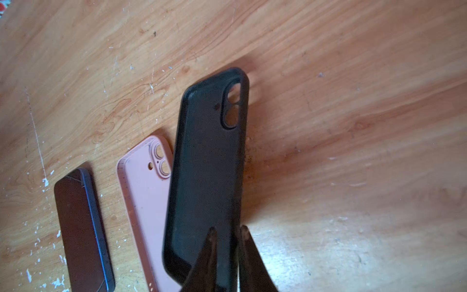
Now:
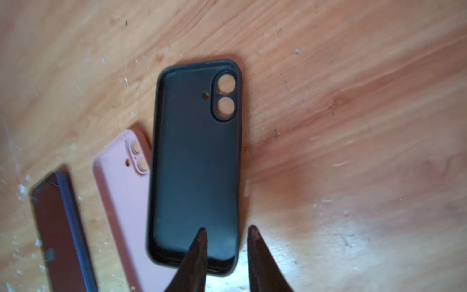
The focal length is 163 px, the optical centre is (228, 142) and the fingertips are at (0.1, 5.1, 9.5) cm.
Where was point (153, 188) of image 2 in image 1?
[172, 192]
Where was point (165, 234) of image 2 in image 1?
[181, 237]
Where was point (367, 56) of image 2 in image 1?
[389, 85]
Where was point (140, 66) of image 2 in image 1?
[167, 75]
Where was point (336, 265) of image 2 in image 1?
[348, 279]
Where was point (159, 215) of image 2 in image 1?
[176, 217]
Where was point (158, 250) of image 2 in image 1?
[173, 257]
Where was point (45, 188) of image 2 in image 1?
[68, 183]
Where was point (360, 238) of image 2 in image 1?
[373, 256]
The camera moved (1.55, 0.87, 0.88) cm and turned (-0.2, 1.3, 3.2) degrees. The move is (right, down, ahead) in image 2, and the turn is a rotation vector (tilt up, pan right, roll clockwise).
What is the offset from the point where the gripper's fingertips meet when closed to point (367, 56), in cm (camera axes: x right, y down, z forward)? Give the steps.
In image 1: (389, 85)
Lens distortion: small, but non-square pixels can throw off triangulation
Depth ≈ 10.5 cm
Right of the camera ≈ 9.0 cm
Down from the camera ≈ -5.1 cm
Offset = (right, down, depth) − fingertips = (9.0, -5.1, 10.5) − (0.1, 5.1, 9.5) = (8.9, -10.2, 1.0) cm
Between the fingers? no
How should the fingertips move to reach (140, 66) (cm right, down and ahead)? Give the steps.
In image 1: (167, 75)
Lens distortion: small
With the camera's turn undone = (167, 75) rotated by (0.2, -1.3, -3.2) degrees = (159, 77)
Shift in x = 159 − 140 = 19 px
Pixels from centre = 159 − 228 = -69 px
Depth = (focal length × move right − pixels from centre × move ahead) / shift = (163 × 1.55 − (-69) × 0.88) / 19 = (252.65 − (-60.72)) / 19 = 313.37 / 19 = 16.5 cm
Right of the camera ≈ -8.9 cm
Down from the camera ≈ -7.2 cm
Offset = (right, down, depth) − fingertips = (-8.9, -7.2, 16.5) − (0.1, 5.1, 9.5) = (-9.0, -12.3, 7.0) cm
Between the fingers? no
